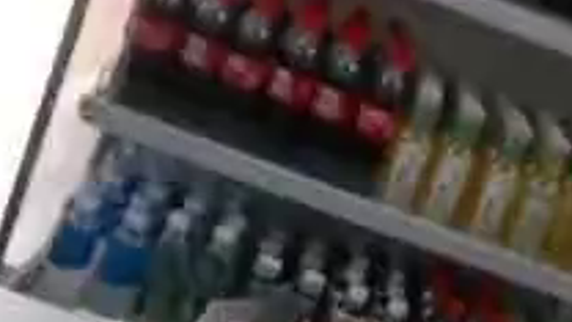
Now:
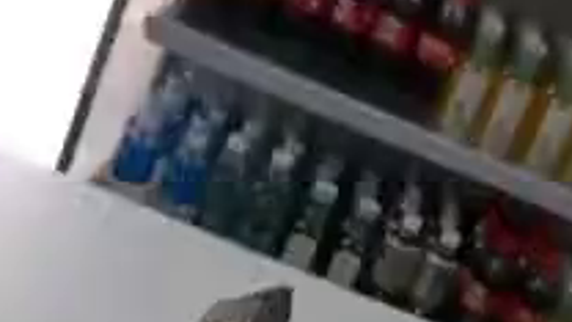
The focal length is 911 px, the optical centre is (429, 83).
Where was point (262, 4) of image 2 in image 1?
[199, 80]
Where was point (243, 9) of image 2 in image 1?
[180, 86]
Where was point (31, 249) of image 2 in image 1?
out of view
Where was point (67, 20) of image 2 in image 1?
[3, 99]
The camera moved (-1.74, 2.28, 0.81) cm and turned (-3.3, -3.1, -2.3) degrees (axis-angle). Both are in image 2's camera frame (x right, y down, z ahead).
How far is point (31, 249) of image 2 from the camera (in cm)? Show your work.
In image 1: out of view, so can't triangulate
Estimated depth ≈ 52.6 cm
